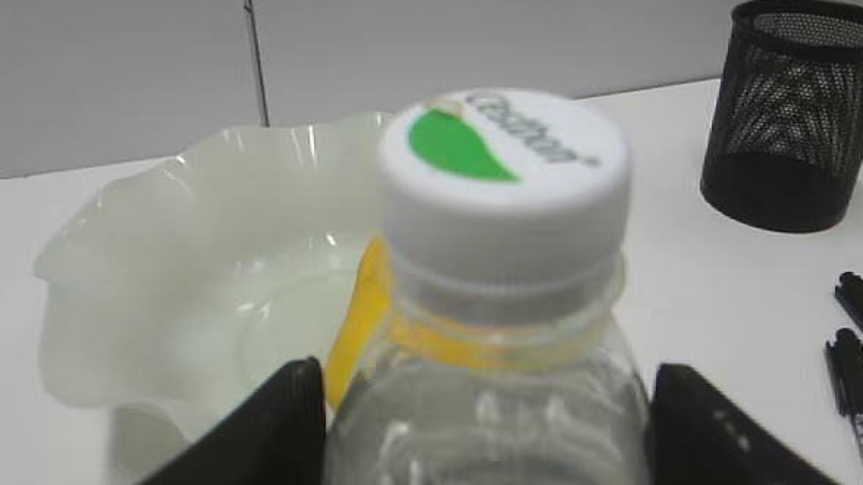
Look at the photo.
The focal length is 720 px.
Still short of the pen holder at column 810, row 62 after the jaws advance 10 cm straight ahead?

yes

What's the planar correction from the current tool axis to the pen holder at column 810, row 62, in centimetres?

right by 15.4 cm, up by 2.2 cm

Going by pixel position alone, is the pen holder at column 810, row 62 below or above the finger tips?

above

